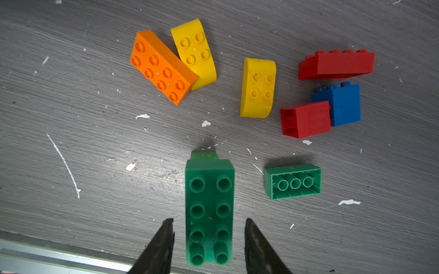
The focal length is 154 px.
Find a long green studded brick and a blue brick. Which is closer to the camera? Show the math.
Long green studded brick: at (209, 189), depth ≈ 8.6 cm
Blue brick: at (342, 105), depth ≈ 16.5 cm
Compare the depths: 8.6 < 16.5
Closer: long green studded brick
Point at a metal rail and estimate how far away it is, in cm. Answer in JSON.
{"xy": [47, 258], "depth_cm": 19.7}
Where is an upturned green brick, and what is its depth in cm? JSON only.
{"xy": [293, 181], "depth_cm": 19.3}
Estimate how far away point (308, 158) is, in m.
0.207
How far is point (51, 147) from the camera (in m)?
0.179
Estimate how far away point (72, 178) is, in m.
0.186
